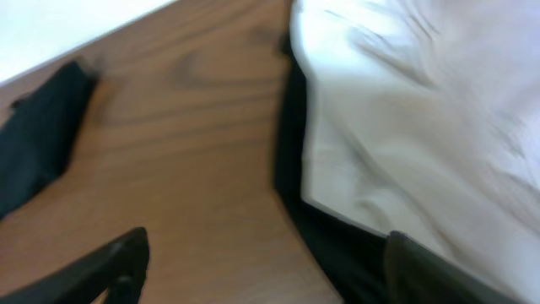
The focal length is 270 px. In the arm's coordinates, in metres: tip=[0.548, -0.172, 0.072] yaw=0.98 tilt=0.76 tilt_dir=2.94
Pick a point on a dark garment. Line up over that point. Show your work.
Dark garment: at (38, 133)
Going straight down, the gripper lands at: (311, 240)
Gap right in the picture ≈ -0.262 m
Gap up in the picture ≈ 0.093 m
Picture right, in the arm's axes = (cos(yaw), sin(yaw)) = (cos(0.98), sin(0.98)) = (0.557, 0.830)
Picture up, in the arm's axes = (-sin(yaw), cos(yaw)) = (-0.830, 0.557)
Move = gap right * picture right + gap up * picture up = -0.262 * (0.557, 0.830) + 0.093 * (-0.830, 0.557) = (-0.223, -0.166) m
New position = tip + move = (0.548, -0.172) + (-0.223, -0.166) = (0.325, -0.338) m
Distance to move = sqrt((-0.223)^2 + (-0.166)^2) = 0.278 m
Lined up already (within 0.02 m)? 0.278 >= 0.02, so no
